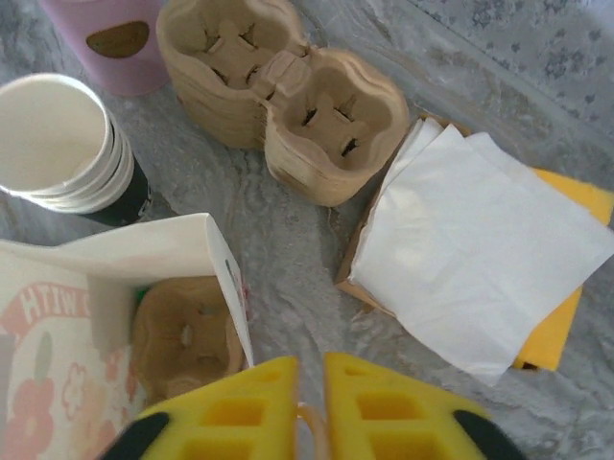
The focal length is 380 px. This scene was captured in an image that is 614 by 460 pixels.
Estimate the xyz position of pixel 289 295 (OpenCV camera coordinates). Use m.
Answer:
(-0.020, 0.069, 0.399)

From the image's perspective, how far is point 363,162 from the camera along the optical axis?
1.013ft

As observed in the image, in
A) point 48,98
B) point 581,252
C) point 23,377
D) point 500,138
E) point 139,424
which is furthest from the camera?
point 500,138

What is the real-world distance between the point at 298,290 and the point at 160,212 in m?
0.172

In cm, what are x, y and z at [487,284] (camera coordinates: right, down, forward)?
(18.1, 5.4, 37.5)

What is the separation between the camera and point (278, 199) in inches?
16.65

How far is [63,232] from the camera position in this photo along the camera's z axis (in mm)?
391

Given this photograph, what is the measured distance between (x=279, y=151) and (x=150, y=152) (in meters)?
0.187

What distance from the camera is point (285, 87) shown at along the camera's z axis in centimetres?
30.2

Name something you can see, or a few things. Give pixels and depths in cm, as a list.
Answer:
- brown cup carrier [182, 340]: 36.8 cm

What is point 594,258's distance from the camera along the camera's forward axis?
0.362 meters

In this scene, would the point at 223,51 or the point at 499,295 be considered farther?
the point at 499,295

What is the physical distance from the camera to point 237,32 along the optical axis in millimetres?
344

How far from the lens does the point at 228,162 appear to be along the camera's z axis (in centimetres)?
42.7

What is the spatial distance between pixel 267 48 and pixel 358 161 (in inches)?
5.43

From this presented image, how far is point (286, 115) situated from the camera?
313 millimetres

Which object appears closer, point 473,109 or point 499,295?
point 499,295

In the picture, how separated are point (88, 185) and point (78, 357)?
11.6cm
